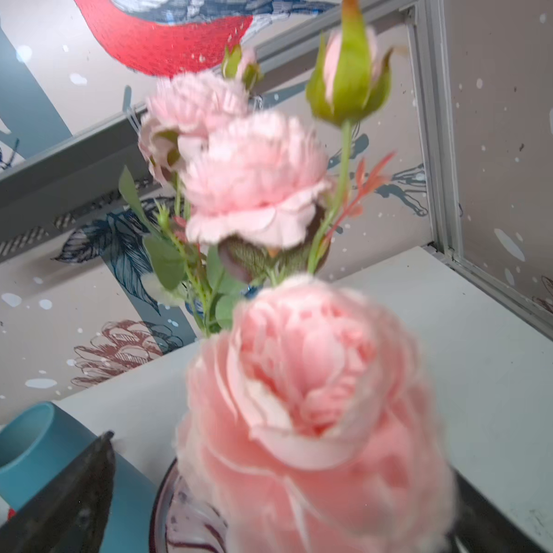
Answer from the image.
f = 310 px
[request] Which way and how far, horizontally and vertically, to line the fingers up with the stem located at (x=331, y=212)?
[reply] 3.2 centimeters to the right and 5.1 centimeters up in the gripper's frame.
[request] Distance from the jaw tips to the stem located at (x=331, y=212) along the approach axis?
[reply] About 6.2 centimeters along the axis.
[request] Looking at this frame, how far are the fingertips from the teal cylinder vase?
[reply] I estimate 28.5 centimeters.
